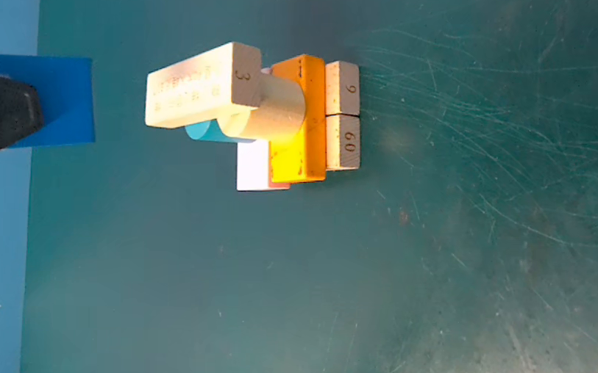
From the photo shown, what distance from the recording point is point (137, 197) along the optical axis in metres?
0.471

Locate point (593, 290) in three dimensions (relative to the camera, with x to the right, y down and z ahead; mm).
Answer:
(102, 34, 156)

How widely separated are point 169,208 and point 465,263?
0.910ft

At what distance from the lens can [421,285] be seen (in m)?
0.218

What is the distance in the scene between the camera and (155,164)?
44.2 cm

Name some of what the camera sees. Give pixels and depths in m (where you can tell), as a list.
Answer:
- blue cube (63, 100): 0.200 m
- teal cylinder (203, 132)
- tan cylinder (279, 106): 0.231 m

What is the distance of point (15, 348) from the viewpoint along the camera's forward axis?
2.542 feet

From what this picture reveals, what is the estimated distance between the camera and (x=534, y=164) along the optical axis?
0.568 feet

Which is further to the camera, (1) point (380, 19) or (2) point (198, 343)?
(2) point (198, 343)

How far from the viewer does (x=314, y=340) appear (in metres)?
0.278

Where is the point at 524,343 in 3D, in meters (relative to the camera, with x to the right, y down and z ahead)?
(0.086, 0.056, 0.178)

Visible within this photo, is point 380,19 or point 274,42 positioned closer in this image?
point 380,19

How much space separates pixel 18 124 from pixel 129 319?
1.030 ft

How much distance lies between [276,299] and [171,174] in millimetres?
157

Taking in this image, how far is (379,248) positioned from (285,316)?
0.084 meters

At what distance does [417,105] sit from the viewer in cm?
22.0

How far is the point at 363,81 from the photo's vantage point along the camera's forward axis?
24.8 cm

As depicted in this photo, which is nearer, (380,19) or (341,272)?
(380,19)
